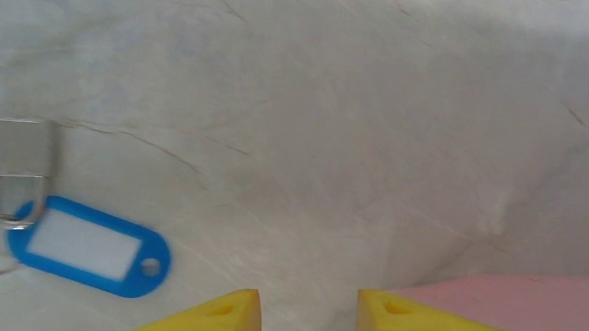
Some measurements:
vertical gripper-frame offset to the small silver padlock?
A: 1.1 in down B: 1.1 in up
B
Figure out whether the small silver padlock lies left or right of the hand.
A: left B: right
A
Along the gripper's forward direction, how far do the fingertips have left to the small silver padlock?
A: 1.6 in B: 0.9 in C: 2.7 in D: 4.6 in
A
